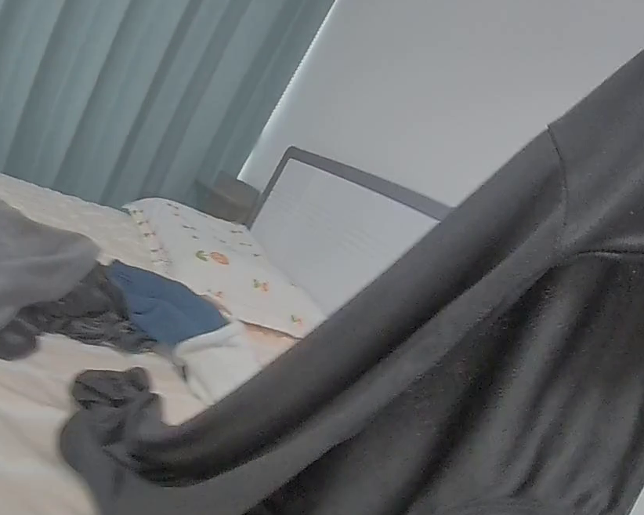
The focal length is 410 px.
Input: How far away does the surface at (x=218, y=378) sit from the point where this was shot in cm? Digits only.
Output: 50.3
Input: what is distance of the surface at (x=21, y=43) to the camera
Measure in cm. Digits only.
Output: 110.7
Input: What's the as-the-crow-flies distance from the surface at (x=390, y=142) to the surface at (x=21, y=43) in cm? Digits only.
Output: 125.1
